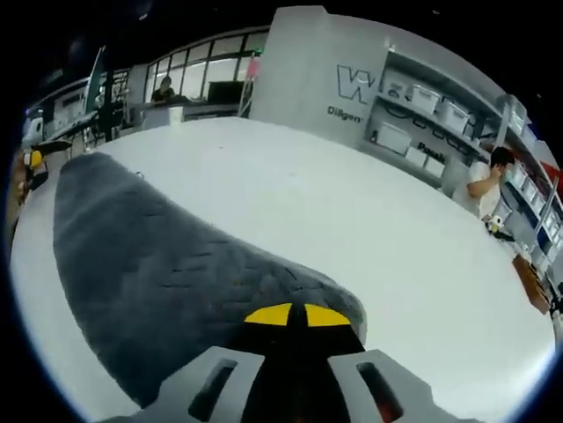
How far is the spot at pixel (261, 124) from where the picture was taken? approximately 865mm
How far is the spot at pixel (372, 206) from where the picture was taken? approximately 331mm
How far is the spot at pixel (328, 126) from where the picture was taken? approximately 2320mm
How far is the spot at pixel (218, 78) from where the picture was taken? approximately 3006mm
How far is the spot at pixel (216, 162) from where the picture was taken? approximately 346mm
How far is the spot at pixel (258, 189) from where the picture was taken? approximately 285mm
